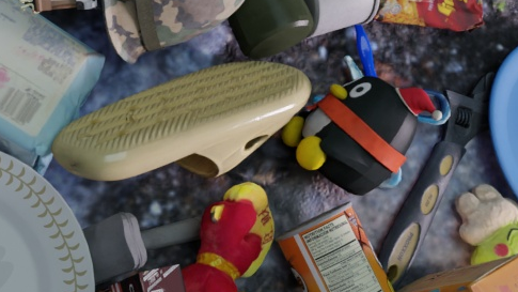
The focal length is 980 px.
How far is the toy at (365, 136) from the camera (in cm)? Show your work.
Edges: (421, 88), (338, 186)
True span across the line of sight ≈ 11.6 cm
Span in pixels = √((421 − 338)² + (186 − 88)²) = 128 px
Distance from the camera = focal length × true span / span in pixels = 980 × 11.6 / 128 = 88.8 cm
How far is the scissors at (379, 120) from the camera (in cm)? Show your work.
Edges: (304, 119), (449, 118)
True span across the line of sight ≈ 14.0 cm
Span in pixels = √((449 − 304)² + (119 − 118)²) = 145 px
Distance from the camera = focal length × true span / span in pixels = 980 × 14.0 / 145 = 94.6 cm
